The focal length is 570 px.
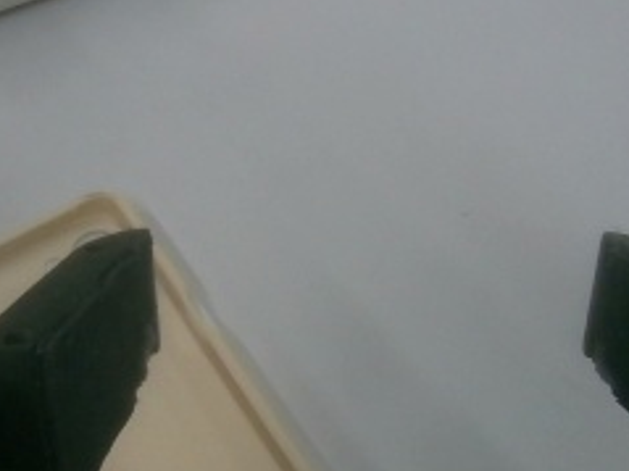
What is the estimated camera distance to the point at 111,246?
91 mm

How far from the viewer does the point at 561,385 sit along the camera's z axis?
0.19 metres

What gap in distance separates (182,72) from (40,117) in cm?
6.8

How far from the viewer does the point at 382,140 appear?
251mm

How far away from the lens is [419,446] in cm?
17.9

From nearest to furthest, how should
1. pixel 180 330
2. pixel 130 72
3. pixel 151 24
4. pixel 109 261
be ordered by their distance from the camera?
pixel 109 261
pixel 180 330
pixel 130 72
pixel 151 24

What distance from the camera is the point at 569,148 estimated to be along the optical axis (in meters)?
0.25

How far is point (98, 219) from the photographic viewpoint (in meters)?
0.23

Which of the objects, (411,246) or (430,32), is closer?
(411,246)

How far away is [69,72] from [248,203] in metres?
0.12

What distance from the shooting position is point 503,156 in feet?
0.81

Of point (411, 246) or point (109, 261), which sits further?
point (411, 246)

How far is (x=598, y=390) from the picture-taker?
187 millimetres

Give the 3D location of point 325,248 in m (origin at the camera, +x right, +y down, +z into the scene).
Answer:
(0.004, 0.005, 0.220)

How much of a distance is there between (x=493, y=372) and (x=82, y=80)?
225mm

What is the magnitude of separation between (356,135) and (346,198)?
0.04 meters

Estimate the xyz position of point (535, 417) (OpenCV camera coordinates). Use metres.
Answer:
(0.071, 0.058, 0.183)

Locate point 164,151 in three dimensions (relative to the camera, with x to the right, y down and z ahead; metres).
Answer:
(-0.065, -0.037, 0.248)

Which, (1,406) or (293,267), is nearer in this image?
(1,406)

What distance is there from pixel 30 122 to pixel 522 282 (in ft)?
0.73

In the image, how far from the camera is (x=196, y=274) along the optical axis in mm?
213

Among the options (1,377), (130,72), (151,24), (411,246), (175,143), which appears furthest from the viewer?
(151,24)
